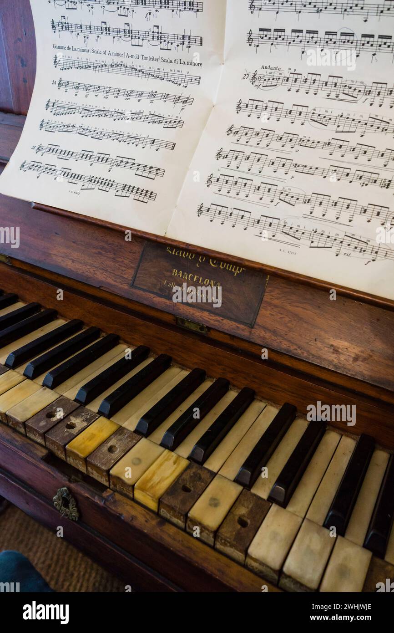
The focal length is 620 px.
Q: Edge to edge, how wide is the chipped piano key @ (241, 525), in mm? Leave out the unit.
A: 23
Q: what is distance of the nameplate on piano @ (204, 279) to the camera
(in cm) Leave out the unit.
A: 53.3
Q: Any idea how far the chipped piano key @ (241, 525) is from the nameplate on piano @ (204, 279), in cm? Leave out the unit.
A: 20.7
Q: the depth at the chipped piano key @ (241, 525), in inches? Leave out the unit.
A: 16.8
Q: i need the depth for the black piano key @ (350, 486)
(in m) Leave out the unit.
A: 0.438
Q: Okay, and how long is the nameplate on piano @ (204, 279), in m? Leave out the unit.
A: 0.110
